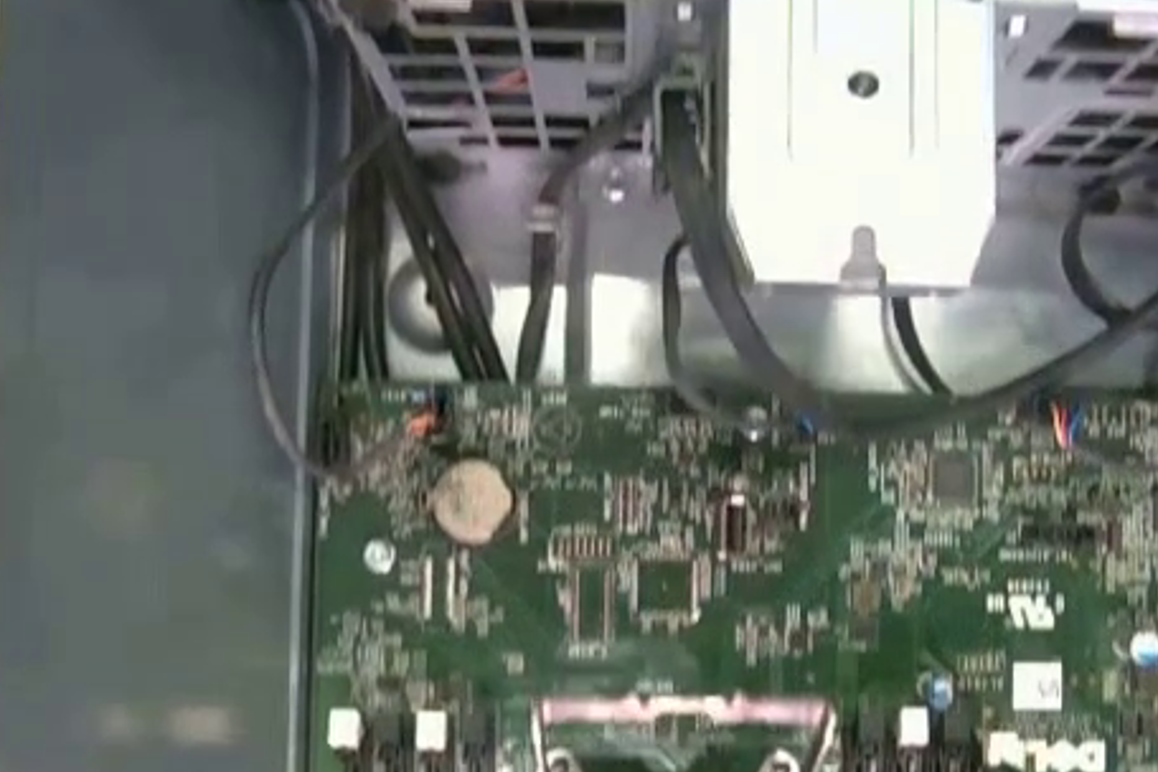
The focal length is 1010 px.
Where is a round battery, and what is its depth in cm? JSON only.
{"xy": [468, 504], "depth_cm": 25.3}
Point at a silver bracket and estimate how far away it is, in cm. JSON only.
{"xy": [859, 102], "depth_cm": 18.1}
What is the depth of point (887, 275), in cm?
18.0
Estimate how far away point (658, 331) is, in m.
0.28
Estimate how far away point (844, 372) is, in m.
0.28
